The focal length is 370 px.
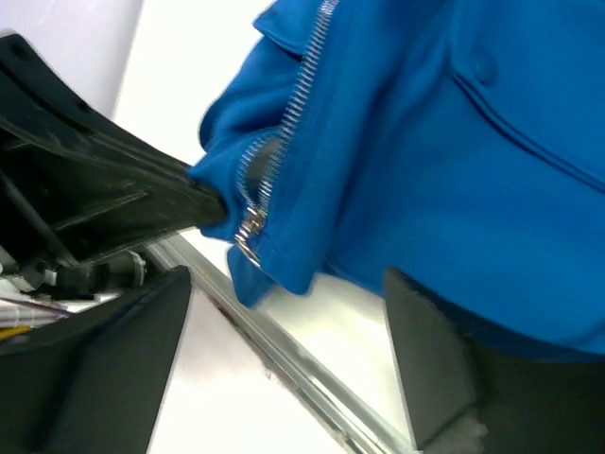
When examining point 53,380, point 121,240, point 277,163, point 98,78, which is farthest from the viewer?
point 98,78

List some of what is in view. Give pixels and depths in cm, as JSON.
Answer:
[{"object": "flap pocket", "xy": [529, 123], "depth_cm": 18.5}]

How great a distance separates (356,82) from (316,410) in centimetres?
28.7

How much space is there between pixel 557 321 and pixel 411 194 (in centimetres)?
9.7

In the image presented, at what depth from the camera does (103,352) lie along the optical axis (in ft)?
0.28

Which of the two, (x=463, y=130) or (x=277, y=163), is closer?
(x=277, y=163)

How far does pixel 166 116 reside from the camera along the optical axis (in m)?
0.56

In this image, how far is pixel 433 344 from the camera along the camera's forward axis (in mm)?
95

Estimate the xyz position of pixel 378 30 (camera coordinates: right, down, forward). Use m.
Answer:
(0.033, -0.088, 0.160)

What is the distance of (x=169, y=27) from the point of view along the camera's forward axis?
58.1 centimetres

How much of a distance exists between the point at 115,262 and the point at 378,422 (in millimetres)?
394

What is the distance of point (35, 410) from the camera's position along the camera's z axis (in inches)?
2.49

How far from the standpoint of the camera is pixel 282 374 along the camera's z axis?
363 millimetres

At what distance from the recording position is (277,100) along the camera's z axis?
190mm

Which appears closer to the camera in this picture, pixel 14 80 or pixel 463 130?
pixel 14 80

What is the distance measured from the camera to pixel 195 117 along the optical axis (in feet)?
1.65

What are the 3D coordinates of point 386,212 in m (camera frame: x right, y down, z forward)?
(0.047, -0.011, 0.209)

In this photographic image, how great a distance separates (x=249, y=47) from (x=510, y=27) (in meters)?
0.32
